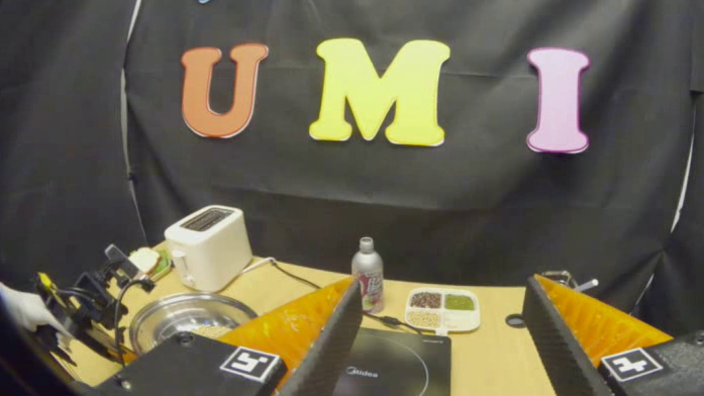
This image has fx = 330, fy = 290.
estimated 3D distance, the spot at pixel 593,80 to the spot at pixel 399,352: 81.2 cm
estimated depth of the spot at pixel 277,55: 81.7 cm
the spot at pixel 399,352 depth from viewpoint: 48.3 cm
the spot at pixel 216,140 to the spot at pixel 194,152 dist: 10.9 cm
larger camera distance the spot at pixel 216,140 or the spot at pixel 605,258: The spot at pixel 216,140
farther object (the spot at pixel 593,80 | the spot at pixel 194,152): The spot at pixel 194,152
